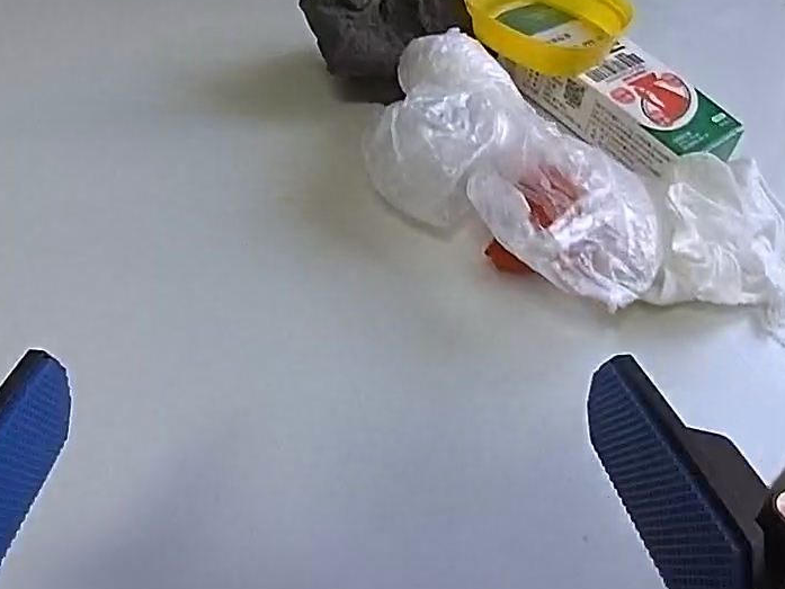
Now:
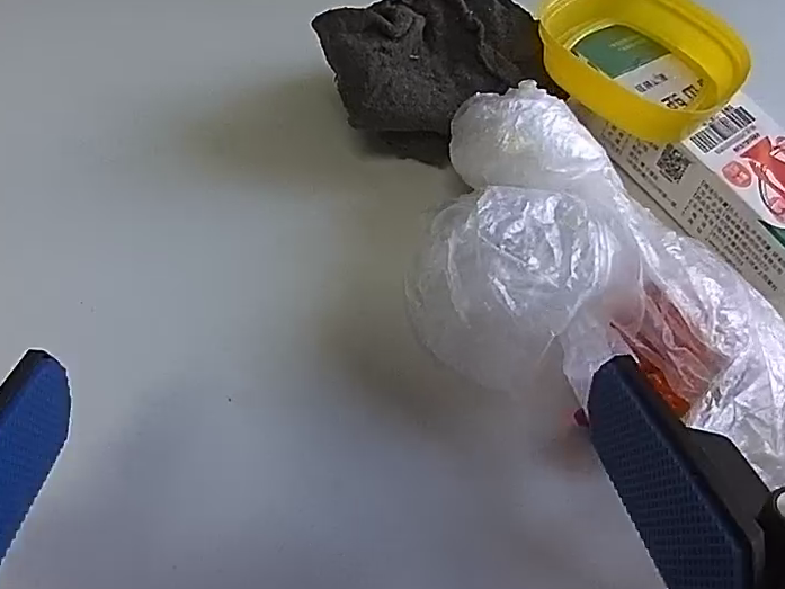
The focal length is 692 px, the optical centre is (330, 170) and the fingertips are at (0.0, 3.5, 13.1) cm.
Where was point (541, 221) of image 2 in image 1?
[456, 104]
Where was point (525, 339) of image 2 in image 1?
[443, 175]
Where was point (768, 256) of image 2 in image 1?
[650, 151]
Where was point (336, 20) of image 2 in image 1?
out of view
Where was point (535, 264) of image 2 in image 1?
[450, 127]
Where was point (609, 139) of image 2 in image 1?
[526, 80]
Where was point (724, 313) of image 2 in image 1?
[590, 170]
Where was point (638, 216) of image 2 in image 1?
[536, 118]
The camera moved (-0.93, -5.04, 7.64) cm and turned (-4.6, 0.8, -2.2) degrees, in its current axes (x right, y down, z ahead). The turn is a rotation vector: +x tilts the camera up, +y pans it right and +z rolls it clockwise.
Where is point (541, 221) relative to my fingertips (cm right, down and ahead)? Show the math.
In image 1: (456, 104)
Lens distortion: small
Corrected for the turn = (456, 104) rotated by (4.6, -0.8, 2.2) degrees = (451, 52)
Shift in y = 52 - 221 = -169 px
Pixels from centre = 52 - 170 = -118 px
Depth = (focal length × move down - pixels from centre × move ahead) / shift = (692 × (-5.04) - (-118) × 7.64) / (-169) = (-3487.68 - (-901.52)) / (-169) = -2586.16 / (-169) = 15.3 cm
Right of the camera ≈ 4.8 cm
Down from the camera ≈ 1.2 cm
From the fingertips = (right, down, depth) - fingertips = (4.8, 1.2, 15.3) - (0.0, 3.5, 13.1) = (4.8, -2.3, 2.2) cm
Is that point where the fingertips would close? no
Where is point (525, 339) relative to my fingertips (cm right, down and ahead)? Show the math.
In image 1: (443, 175)
Lens distortion: small
Corrected for the turn = (443, 175) rotated by (4.6, -0.8, 2.2) degrees = (434, 124)
Shift in y = 124 - 339 = -215 px
Pixels from centre = 124 - 170 = -46 px
Depth = (focal length × move down - pixels from centre × move ahead) / shift = (692 × (-5.04) - (-46) × 7.64) / (-215) = (-3487.68 - (-351.44)) / (-215) = -3136.24 / (-215) = 14.6 cm
Right of the camera ≈ 4.3 cm
Down from the camera ≈ 3.7 cm
From the fingertips = (right, down, depth) - fingertips = (4.3, 3.7, 14.6) - (0.0, 3.5, 13.1) = (4.3, 0.2, 1.5) cm
Is that point where the fingertips would close? maybe
